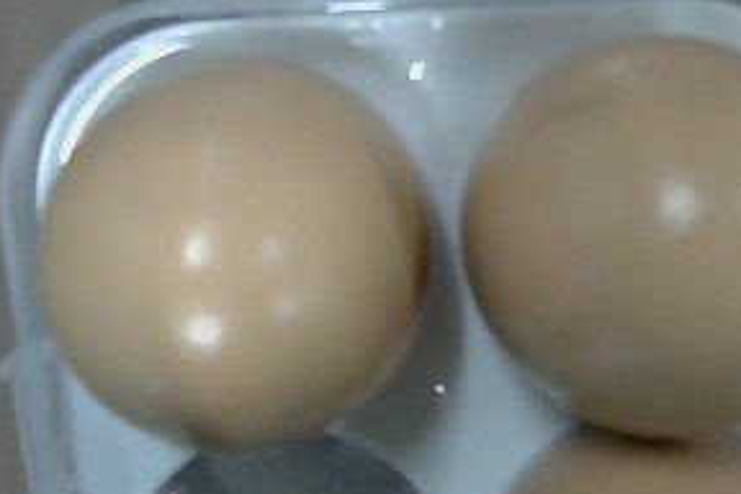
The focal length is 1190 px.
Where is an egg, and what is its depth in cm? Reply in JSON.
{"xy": [237, 222], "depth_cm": 11.3}
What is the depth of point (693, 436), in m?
0.123
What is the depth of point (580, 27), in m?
0.138
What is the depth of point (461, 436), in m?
0.151
